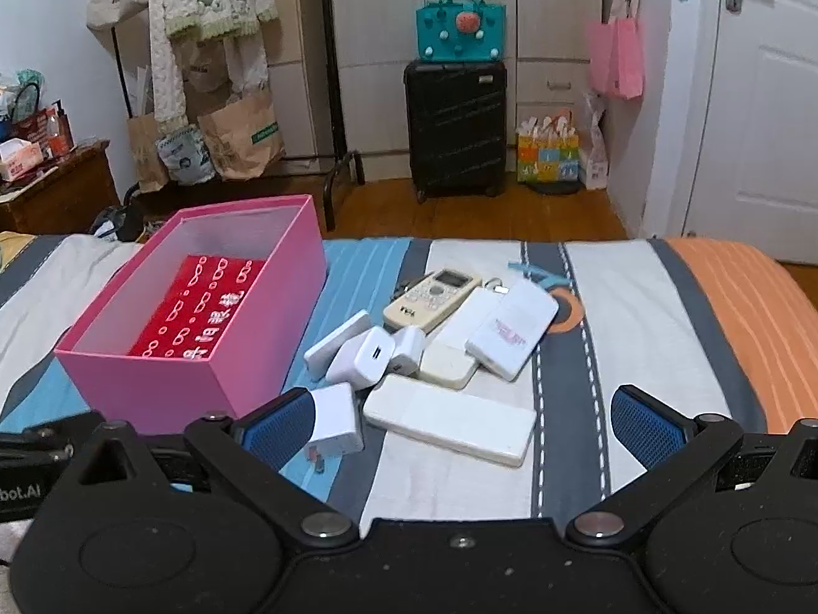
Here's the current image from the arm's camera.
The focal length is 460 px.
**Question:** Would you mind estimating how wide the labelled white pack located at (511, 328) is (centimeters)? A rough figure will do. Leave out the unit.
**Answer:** 5

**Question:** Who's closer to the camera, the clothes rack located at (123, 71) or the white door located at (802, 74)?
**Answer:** white door

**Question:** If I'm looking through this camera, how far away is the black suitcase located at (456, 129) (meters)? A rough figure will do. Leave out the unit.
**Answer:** 1.59

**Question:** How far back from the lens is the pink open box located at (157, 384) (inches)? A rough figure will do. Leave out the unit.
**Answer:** 12

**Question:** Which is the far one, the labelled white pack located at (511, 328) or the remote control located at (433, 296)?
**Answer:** remote control

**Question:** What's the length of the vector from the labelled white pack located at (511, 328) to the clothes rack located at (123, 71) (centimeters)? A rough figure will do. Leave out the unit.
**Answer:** 201

